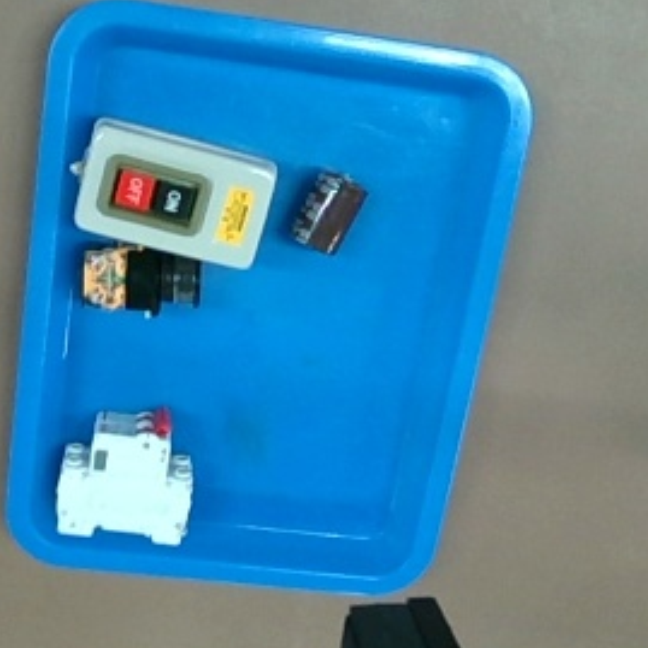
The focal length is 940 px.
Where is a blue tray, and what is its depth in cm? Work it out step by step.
Location: (316, 384)
Edge pixels: (219, 578), (299, 27)
Size in the image = √((299 - 219)² + (578 - 27)²) = 557 px
Actual size ≈ 32.9 cm
Depth = focal length · actual size / size in the image = 940 · 32.9 / 557 = 55.5 cm
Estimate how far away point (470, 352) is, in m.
0.55
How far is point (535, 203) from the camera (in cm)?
55.1
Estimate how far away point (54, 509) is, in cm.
57.2
